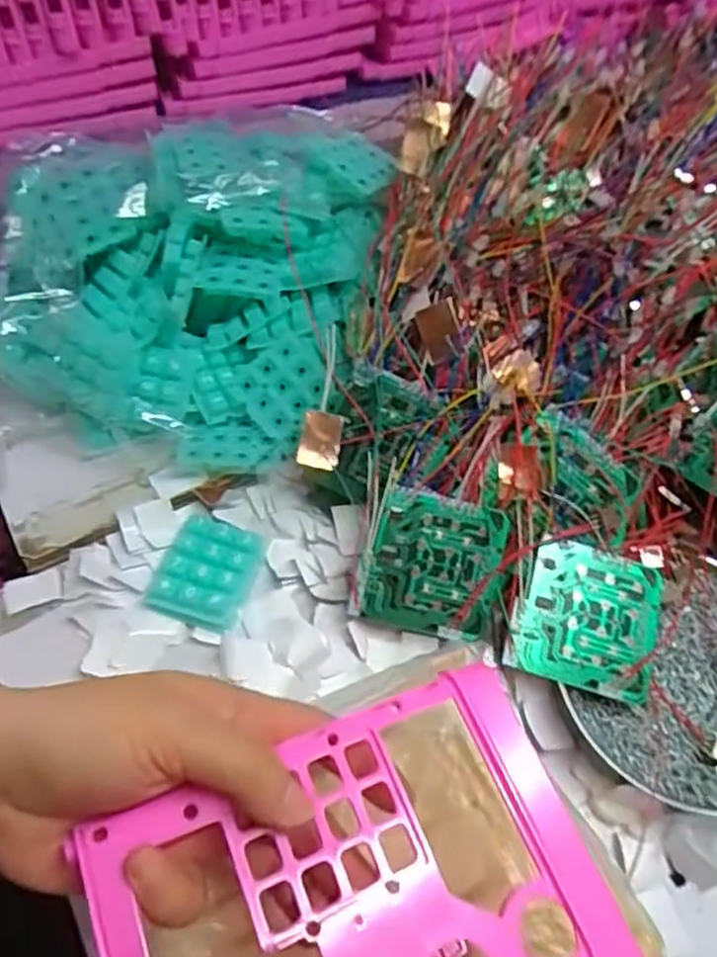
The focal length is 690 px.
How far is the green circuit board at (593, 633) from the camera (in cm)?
35.5
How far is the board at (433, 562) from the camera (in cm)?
36.7
